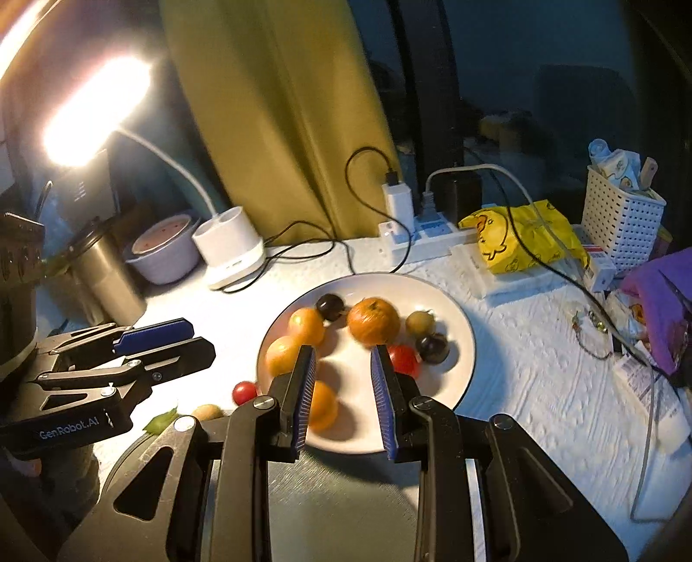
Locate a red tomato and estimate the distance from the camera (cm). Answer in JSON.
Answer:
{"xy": [245, 391], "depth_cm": 19.4}

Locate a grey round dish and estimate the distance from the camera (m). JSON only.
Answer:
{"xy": [346, 497], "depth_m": 0.134}

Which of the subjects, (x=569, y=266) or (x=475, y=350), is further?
(x=569, y=266)

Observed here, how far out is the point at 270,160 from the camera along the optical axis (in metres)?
0.31

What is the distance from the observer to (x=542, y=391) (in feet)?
0.51

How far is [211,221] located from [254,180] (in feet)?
0.32

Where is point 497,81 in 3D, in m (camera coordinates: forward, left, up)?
(0.291, -0.258, 0.335)

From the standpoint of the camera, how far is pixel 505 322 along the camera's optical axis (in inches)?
8.56

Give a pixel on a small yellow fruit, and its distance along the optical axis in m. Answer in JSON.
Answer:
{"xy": [420, 322], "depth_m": 0.213}

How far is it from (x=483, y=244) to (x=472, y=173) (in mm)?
90

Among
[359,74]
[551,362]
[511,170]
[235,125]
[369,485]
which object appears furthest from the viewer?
[511,170]

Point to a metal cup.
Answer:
(104,268)

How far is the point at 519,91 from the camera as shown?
0.29 m

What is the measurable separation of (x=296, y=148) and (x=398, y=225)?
0.532 feet

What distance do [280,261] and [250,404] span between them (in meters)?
0.32

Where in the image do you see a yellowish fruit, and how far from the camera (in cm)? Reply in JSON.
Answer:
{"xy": [208, 411], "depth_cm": 18.0}

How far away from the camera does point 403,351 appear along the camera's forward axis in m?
0.18

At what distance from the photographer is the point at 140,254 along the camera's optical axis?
32.6 centimetres

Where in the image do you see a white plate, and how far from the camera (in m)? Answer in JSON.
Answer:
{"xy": [454, 346], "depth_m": 0.199}

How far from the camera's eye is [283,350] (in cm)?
19.3

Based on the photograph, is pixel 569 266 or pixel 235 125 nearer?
pixel 569 266

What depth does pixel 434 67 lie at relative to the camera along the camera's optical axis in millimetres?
252

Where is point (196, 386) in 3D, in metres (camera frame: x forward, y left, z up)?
(0.229, 0.151, -0.107)
